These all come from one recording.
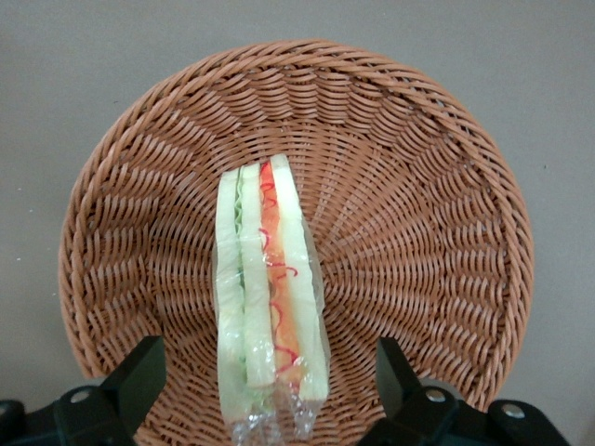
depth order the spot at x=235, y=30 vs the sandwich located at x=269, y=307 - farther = spot at x=235, y=30
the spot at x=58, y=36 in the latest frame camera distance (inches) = 9.9
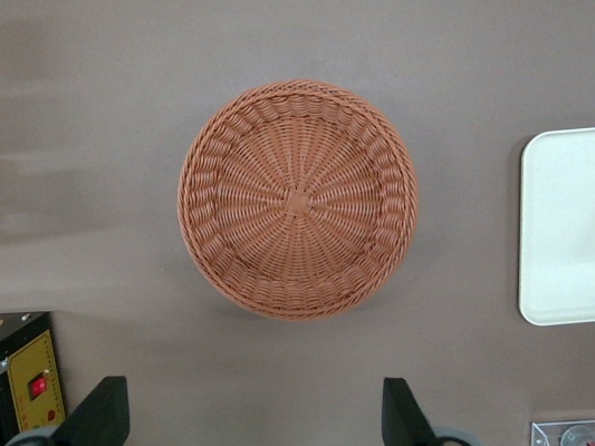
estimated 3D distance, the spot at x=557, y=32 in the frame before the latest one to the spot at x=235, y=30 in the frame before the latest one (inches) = 9.1
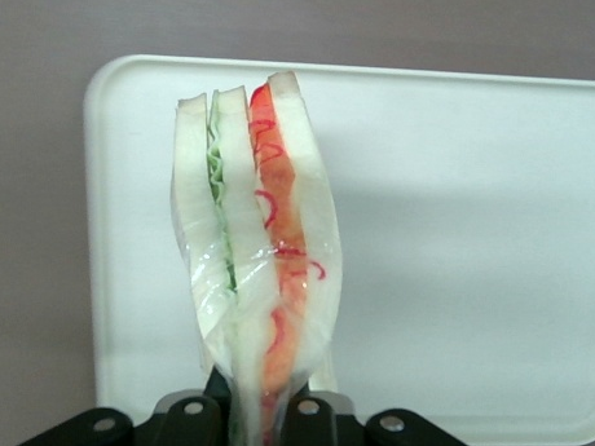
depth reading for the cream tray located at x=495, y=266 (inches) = 13.8
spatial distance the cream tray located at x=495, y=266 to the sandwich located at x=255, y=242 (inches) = 9.6
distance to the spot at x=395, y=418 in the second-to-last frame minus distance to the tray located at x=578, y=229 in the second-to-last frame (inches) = -18.3
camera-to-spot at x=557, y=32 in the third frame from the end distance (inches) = 10.2
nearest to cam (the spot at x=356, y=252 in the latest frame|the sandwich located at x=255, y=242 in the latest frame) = sandwich located at x=255, y=242 in the latest frame
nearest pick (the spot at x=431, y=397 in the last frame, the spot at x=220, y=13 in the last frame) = spot at x=220, y=13 in the last frame
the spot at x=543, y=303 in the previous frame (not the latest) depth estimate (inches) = 23.8
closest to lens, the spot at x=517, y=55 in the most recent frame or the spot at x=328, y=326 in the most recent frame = spot at x=328, y=326 in the most recent frame
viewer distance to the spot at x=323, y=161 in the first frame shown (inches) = 10.0
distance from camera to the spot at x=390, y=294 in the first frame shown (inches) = 10.5
